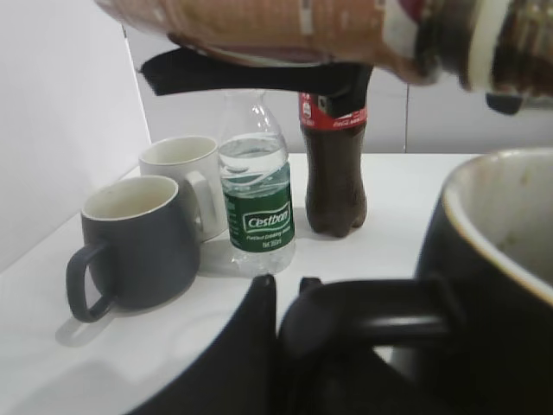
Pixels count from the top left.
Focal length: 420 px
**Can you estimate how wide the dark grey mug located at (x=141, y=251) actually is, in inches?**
approx. 3.8 in

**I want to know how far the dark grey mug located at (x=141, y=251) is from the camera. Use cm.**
approx. 32.5 cm

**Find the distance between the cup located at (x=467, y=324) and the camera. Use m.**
approx. 0.067 m

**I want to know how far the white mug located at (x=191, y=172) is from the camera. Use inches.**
approx. 15.9 in

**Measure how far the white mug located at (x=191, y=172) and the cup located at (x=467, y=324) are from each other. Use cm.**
approx. 35.6 cm

